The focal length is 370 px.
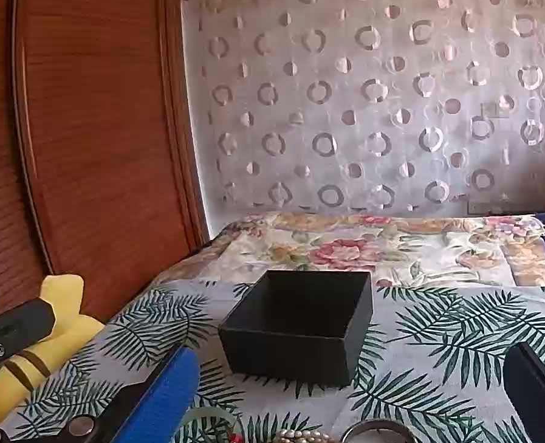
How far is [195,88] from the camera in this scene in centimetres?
239.0

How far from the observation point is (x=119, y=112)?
1178 mm

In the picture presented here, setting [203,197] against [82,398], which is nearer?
[82,398]

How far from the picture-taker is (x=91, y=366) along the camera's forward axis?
41.0 cm

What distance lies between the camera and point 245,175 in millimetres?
2458

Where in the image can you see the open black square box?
[299,330]

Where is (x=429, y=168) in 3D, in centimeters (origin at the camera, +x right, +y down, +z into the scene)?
(90.3, -32.2, 202.7)

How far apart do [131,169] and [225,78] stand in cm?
129.0

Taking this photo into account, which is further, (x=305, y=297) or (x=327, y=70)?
(x=327, y=70)

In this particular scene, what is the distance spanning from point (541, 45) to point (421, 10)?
728mm

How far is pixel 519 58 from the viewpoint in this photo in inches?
63.71

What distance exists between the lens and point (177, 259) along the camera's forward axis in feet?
4.891

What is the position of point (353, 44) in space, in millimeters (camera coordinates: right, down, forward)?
(424, -1033, 1968)

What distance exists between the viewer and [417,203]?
211.7cm

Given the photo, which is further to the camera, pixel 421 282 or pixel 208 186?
pixel 208 186

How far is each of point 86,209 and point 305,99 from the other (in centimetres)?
151.1

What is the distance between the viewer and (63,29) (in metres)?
0.887

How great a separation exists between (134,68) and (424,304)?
1255 millimetres
